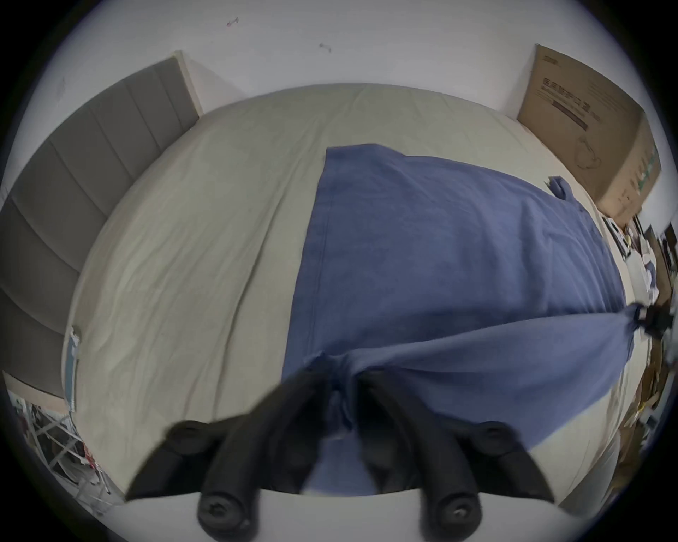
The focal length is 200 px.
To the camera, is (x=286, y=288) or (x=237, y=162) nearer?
(x=286, y=288)

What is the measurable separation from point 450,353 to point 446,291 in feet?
0.17

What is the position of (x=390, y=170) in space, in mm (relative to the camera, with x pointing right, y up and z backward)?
(63, 128, -226)

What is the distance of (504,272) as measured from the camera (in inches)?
6.10

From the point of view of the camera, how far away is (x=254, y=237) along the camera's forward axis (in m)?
0.19

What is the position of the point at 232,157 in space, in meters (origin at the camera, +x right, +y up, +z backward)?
(-0.184, 0.197, -0.277)

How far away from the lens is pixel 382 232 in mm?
182

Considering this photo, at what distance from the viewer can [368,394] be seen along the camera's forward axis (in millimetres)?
73

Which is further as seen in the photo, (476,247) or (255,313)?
(476,247)

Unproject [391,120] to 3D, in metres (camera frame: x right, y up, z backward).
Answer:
(0.103, 0.301, -0.316)

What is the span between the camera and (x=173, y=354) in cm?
13.3

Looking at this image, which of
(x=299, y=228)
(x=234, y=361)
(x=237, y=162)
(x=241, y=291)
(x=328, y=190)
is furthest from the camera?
(x=237, y=162)

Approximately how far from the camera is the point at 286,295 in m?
0.16

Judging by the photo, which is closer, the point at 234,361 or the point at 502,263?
the point at 234,361

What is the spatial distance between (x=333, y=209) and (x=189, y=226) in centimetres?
18.5

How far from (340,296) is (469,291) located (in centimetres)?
11.1

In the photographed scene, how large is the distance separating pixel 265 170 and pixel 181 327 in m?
0.22

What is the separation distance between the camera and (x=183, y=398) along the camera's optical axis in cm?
11.5

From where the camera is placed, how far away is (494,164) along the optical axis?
0.817 ft

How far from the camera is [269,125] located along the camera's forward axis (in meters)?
0.34

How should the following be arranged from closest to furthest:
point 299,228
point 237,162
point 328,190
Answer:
point 299,228 < point 328,190 < point 237,162

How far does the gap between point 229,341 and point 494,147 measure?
1.784 ft

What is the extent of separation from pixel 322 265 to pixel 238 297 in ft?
0.26
